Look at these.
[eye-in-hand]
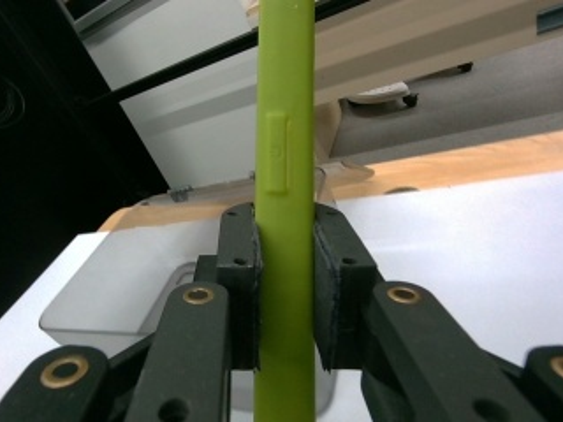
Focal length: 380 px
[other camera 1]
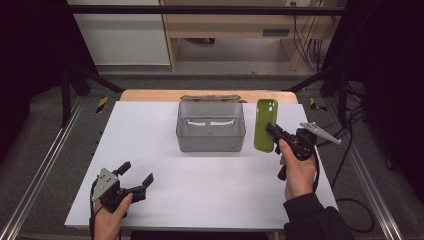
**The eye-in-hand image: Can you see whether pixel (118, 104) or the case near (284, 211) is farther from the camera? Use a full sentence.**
Between pixel (118, 104) and the case near (284, 211), the greater distance from the camera belongs to pixel (118, 104).

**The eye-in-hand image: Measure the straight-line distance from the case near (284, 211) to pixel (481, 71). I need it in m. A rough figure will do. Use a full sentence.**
Measured point to point, the case near (284, 211) and pixel (481, 71) are 2.2m apart.

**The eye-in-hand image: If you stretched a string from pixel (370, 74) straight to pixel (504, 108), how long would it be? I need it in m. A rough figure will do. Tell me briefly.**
Straight-line distance, pixel (370, 74) to pixel (504, 108): 0.6m.

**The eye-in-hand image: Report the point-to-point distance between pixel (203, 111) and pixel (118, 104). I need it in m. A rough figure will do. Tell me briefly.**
The Euclidean distance from pixel (203, 111) to pixel (118, 104) measures 0.4m.

